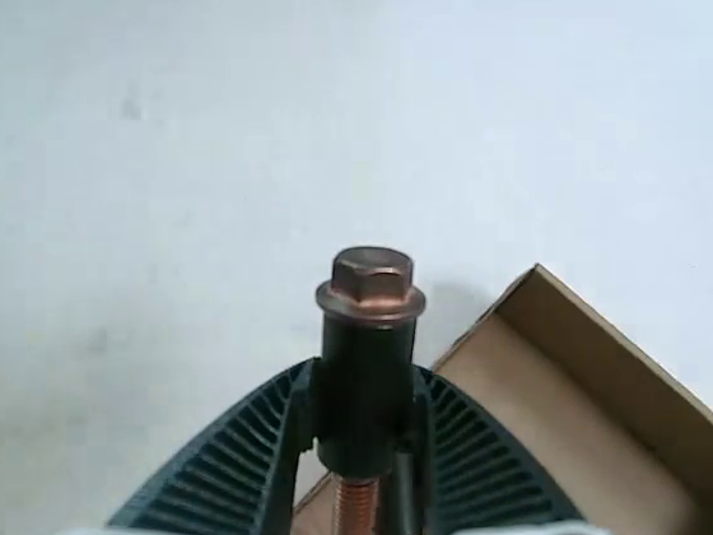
1. How far back from the lens is the cardboard box seen at (x=628, y=372)?
24.4 centimetres
2. Is the point at (x=94, y=204) more remote from the camera than the point at (x=577, y=527)?
yes
3. I want to know how far the point at (x=535, y=5) is from the camera.
37.7 centimetres
4. Where along the depth axis is the point at (x=282, y=293), counting from the camera?
28.3 centimetres
5. Could you estimate how far the point at (x=293, y=288) is from the camera?
28.4 centimetres
6. Estimate depth: the point at (x=167, y=377).
26.2 centimetres
